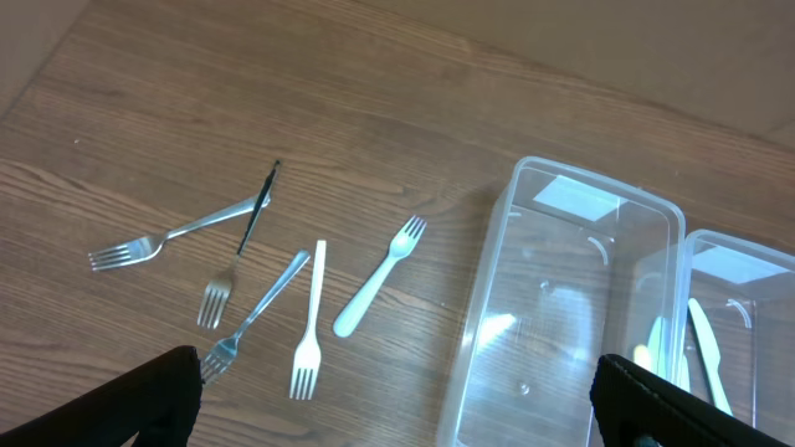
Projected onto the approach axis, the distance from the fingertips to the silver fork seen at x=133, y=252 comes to 305mm.
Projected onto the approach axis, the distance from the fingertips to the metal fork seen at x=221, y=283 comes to 291mm.
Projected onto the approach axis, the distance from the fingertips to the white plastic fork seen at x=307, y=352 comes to 250mm.
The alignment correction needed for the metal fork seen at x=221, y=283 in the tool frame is 191mm left and 176mm down.
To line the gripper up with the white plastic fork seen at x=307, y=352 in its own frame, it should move 96mm left and 234mm down.
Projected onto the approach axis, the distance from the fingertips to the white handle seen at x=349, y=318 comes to 278mm.
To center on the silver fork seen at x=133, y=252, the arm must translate left.
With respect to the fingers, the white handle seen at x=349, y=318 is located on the left.
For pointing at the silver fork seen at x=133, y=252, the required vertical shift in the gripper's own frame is down.
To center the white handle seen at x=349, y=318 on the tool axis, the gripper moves 54mm left and 212mm down.
